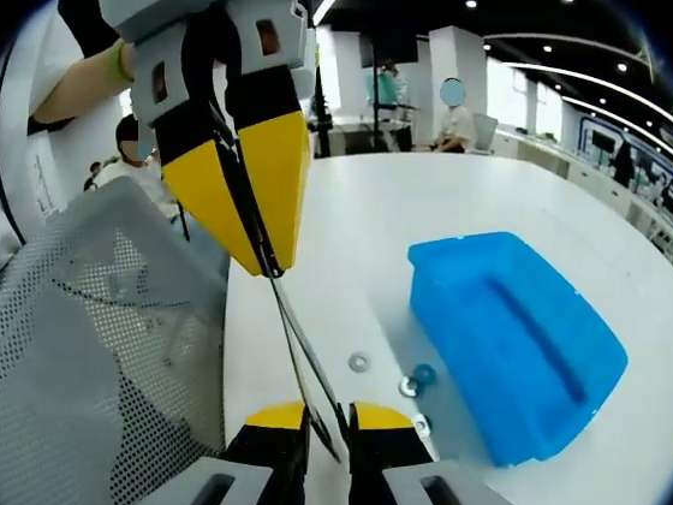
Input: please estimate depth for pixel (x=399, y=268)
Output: Estimated at 24.9 centimeters.
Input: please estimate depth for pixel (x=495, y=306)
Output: Estimated at 19.2 centimeters.
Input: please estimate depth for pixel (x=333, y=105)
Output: Estimated at 375.8 centimeters.
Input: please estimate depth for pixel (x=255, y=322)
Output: Estimated at 19.7 centimeters.
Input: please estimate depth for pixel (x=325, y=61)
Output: Estimated at 332.7 centimeters.
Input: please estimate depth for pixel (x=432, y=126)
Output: Estimated at 402.3 centimeters.
